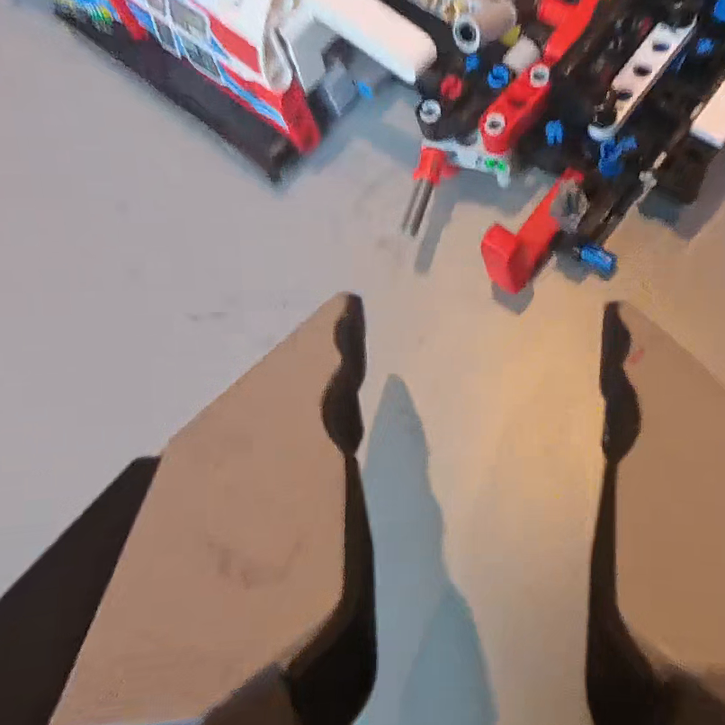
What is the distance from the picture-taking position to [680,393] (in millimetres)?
97

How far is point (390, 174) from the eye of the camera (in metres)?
0.201

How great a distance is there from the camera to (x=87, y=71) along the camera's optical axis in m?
0.243

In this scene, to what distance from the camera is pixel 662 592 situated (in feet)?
0.229

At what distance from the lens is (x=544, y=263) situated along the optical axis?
180 millimetres

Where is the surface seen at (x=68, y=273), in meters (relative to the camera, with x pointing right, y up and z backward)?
(-0.078, 0.024, -0.222)

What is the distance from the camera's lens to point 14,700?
7.1cm

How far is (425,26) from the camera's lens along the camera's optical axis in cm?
17.8

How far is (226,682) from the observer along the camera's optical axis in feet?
0.226

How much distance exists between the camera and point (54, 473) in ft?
0.668
